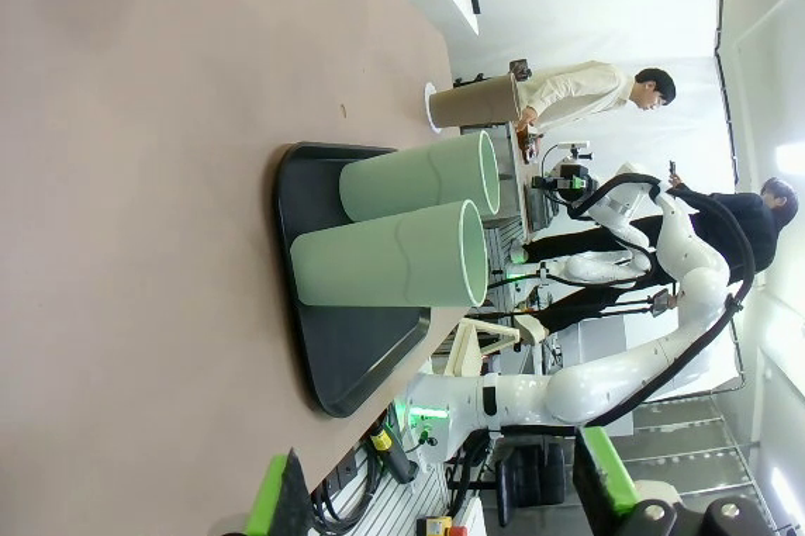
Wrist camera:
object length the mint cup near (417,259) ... 6.4 inches
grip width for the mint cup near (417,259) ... 2.7 inches
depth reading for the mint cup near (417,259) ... 14.5 inches
